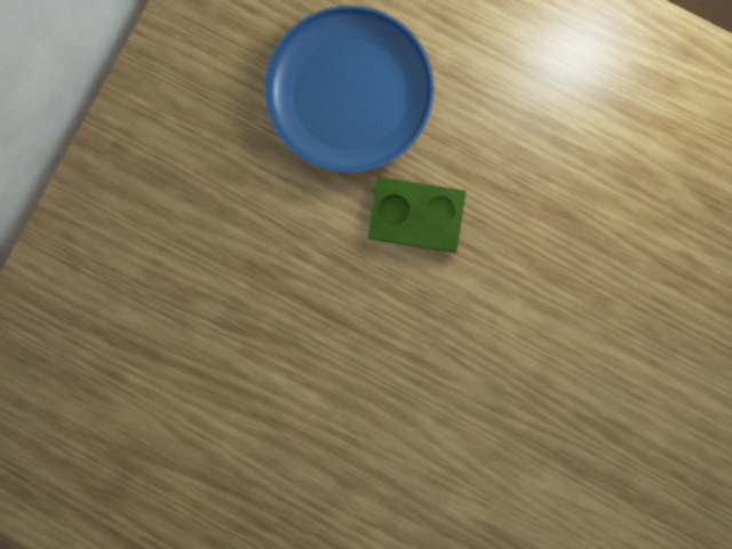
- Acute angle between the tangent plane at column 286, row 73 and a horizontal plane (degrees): 23°
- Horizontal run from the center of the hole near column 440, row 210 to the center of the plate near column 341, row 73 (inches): 8 in
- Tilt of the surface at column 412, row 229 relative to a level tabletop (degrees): 0°
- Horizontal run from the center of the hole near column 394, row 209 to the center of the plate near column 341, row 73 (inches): 7 in
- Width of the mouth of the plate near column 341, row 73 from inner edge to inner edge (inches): 9 in
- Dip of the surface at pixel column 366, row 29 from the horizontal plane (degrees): 23°
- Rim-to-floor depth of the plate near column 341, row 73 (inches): 1 in
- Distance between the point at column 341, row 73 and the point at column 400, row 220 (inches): 9 in
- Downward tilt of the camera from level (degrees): 88°
